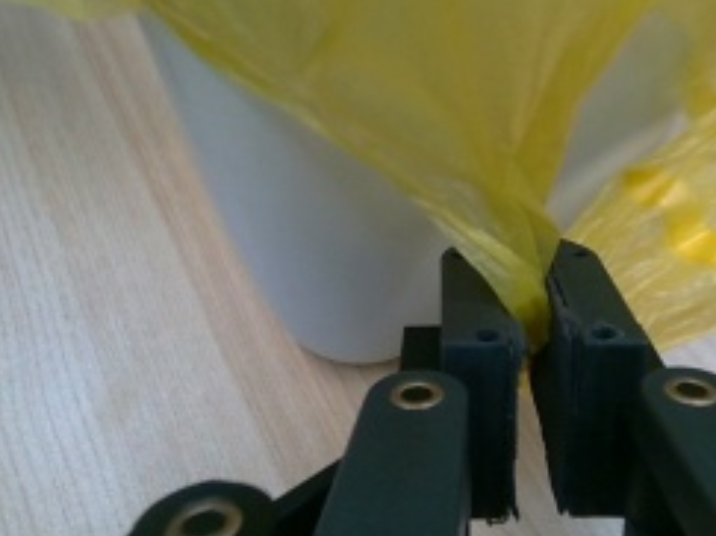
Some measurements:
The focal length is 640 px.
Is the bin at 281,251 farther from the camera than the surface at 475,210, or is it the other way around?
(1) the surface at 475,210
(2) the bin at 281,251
(2)
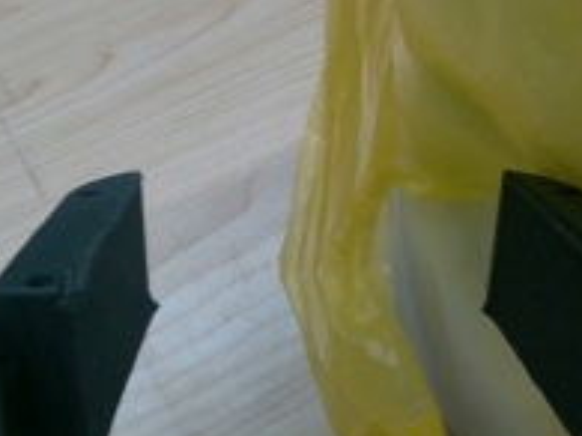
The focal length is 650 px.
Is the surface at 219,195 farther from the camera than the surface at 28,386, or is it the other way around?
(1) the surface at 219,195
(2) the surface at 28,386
(1)
